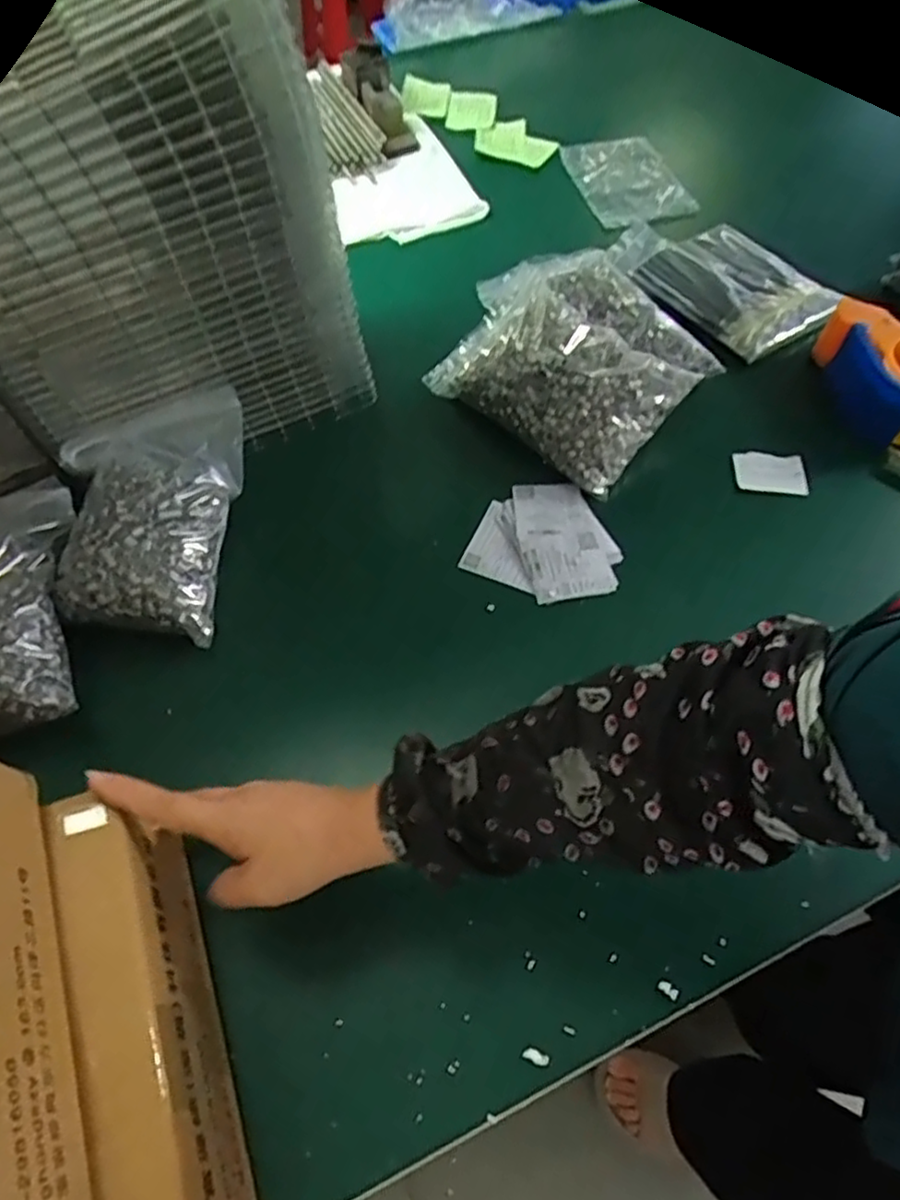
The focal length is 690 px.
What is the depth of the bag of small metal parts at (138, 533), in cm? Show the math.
Endpoints: (203, 389), (202, 648)
True span ≈ 20.8 cm
Span in pixels = √((203 − 202)² + (648 − 389)²) = 259 px
Depth = focal length × true span / span in pixels = 690 × 20.8 / 259 = 55.4 cm
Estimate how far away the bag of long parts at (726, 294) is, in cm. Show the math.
Endpoints: (630, 227), (805, 336)
True span ≈ 21.7 cm
Span in pixels = √((805 − 630)² + (336 − 227)²) = 206 px
Depth = focal length × true span / span in pixels = 690 × 21.7 / 206 = 72.7 cm
